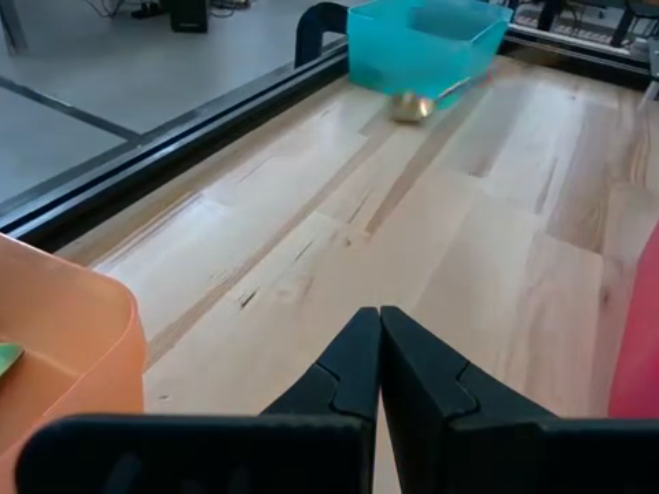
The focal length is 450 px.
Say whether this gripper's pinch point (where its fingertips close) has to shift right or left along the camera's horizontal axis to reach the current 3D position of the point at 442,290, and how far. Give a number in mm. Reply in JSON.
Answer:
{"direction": "right", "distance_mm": 50}

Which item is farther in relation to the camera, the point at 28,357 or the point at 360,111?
the point at 360,111

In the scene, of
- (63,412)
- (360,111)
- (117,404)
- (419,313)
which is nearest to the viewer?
(63,412)

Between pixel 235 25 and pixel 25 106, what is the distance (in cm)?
181.1

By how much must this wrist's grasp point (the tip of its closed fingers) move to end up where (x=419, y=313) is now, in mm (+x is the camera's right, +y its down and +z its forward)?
(34, 15, 125)

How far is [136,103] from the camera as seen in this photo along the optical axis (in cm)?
238.7

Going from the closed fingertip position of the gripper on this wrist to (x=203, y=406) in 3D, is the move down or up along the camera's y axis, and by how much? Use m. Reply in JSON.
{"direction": "down", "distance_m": 0.046}

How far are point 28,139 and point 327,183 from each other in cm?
223.1

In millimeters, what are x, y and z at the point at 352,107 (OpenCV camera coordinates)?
(22, -132, 422)

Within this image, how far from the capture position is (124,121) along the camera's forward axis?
2230mm

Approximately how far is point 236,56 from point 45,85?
1158mm

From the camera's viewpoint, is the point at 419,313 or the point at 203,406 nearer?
the point at 203,406

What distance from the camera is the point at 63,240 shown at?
0.819 ft

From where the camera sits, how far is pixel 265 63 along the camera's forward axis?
117.71 inches

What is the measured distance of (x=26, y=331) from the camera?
187mm

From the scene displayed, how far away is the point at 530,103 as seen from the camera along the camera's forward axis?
471mm

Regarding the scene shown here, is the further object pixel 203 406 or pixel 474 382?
pixel 203 406

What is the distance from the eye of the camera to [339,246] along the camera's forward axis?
0.270 m

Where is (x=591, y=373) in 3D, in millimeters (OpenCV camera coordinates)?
(129, 62, 213)

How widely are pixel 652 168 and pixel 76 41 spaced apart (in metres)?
3.475

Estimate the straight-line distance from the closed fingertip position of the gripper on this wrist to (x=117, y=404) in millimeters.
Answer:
93

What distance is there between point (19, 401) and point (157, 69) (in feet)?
9.789

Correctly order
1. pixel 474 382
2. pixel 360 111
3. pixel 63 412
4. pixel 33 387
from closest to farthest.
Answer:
1. pixel 474 382
2. pixel 63 412
3. pixel 33 387
4. pixel 360 111

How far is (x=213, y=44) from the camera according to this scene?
3.171 m

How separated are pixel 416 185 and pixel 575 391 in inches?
6.94

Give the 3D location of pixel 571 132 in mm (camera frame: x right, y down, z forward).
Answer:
(236, -112, 426)

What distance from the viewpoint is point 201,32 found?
3.344 m
